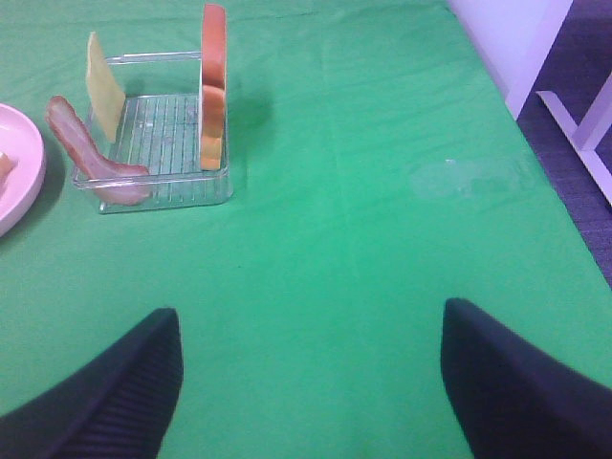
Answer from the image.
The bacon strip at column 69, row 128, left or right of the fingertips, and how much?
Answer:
19.4 centimeters to the left
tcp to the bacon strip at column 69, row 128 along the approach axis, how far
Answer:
30.9 centimeters
